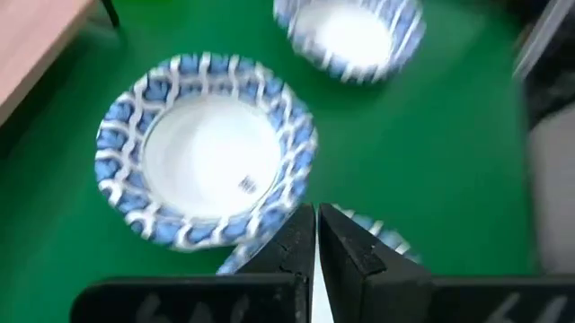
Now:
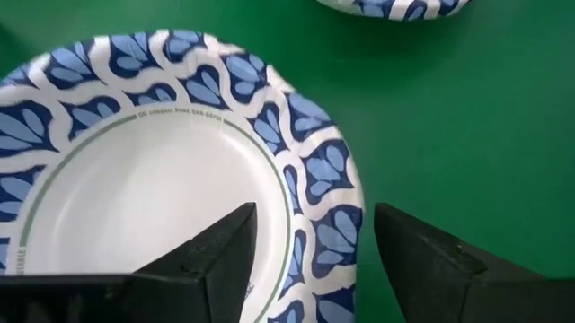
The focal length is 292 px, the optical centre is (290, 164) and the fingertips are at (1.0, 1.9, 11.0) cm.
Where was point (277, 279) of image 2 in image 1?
[264, 192]
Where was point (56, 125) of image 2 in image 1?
[171, 93]
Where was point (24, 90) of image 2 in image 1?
[166, 72]
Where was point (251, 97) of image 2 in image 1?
[271, 101]
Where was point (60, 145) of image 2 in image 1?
[169, 103]
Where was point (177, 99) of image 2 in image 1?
[231, 94]
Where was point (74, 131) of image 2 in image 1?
[177, 98]
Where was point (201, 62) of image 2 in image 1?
[251, 79]
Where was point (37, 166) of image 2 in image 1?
[157, 111]
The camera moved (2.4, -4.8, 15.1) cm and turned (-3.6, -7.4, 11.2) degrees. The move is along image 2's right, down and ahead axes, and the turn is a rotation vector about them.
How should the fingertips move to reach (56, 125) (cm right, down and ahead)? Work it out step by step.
In image 1: (171, 93)
Lens distortion: small
Corrected for the turn = (171, 93) rotated by (3.6, 7.4, -11.2) degrees = (199, 97)
Shift in x = 199 - 56 = 143 px
Pixels from centre = 199 - 290 = -91 px
Depth = (focal length * move right - pixels from centre * move ahead) / shift = (292 * 2.4 - (-91) * 15.1) / 143 = (700.8 - (-1374.1)) / 143 = 2074.9 / 143 = 14.5 cm
Right of the camera: about -11.8 cm
Down from the camera: about -2.0 cm
From the fingertips = (right, down, depth) - fingertips = (-11.8, -2.0, 14.5) - (1.0, 1.9, 11.0) = (-12.8, -3.9, 3.5) cm
Would the fingertips close on that exact spot? no
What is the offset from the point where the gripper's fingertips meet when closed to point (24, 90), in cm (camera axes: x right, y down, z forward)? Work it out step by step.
In image 1: (166, 72)
Lens distortion: small
Corrected for the turn = (166, 72) rotated by (3.6, 7.4, -11.2) degrees = (190, 78)
Shift in x = 190 - 24 = 166 px
Pixels from centre = 190 - 290 = -100 px
Depth = (focal length * move right - pixels from centre * move ahead) / shift = (292 * 2.4 - (-100) * 15.1) / 166 = (700.8 - (-1510)) / 166 = 2210.8 / 166 = 13.3 cm
Right of the camera: about -12.3 cm
Down from the camera: about -3.4 cm
From the fingertips = (right, down, depth) - fingertips = (-12.3, -3.4, 13.3) - (1.0, 1.9, 11.0) = (-13.3, -5.3, 2.3) cm
Would the fingertips close on that exact spot? no
